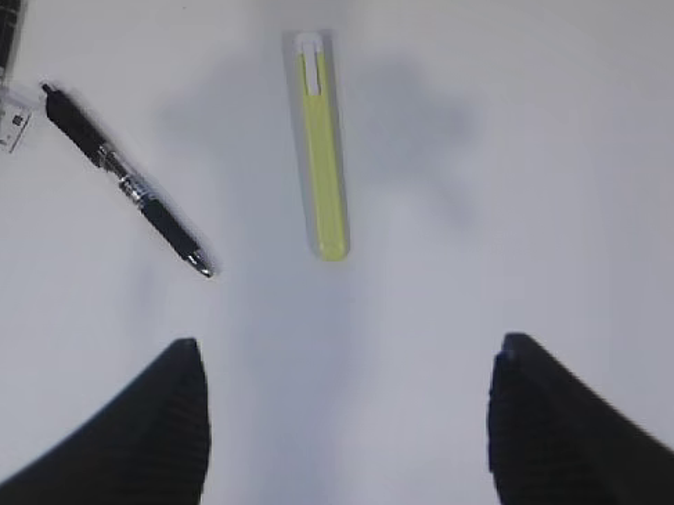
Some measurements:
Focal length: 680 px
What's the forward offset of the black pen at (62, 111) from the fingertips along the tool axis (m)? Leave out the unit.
0.283
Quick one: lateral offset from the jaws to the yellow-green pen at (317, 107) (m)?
left 0.009
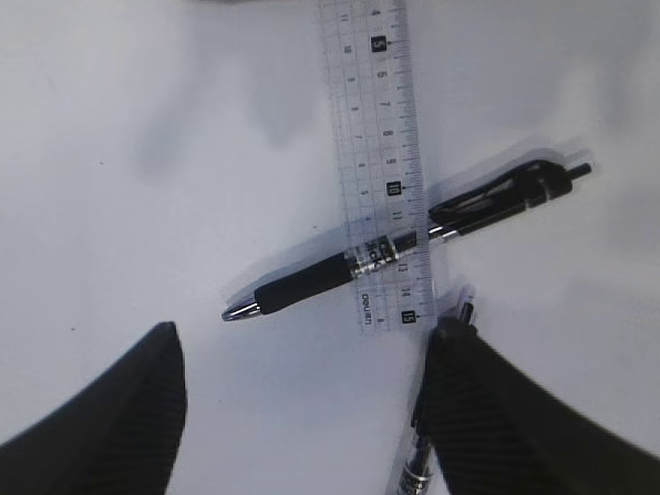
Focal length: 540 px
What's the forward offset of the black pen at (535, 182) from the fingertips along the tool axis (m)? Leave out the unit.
0.081
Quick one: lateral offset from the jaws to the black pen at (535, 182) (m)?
right 0.084
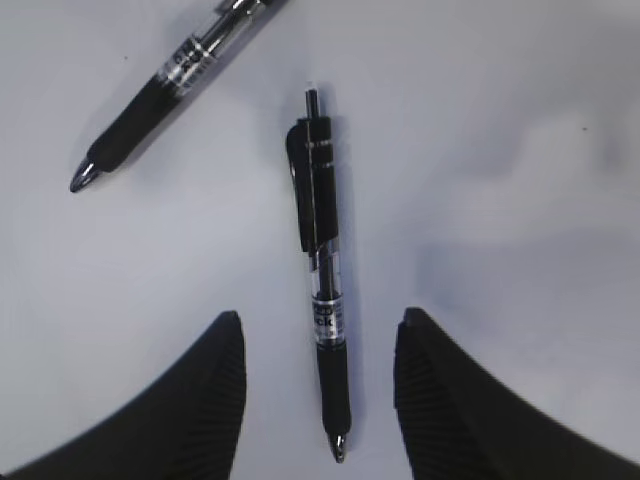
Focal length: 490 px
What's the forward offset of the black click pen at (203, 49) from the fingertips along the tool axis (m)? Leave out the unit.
0.067
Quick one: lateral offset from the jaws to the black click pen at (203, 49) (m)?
left 0.035
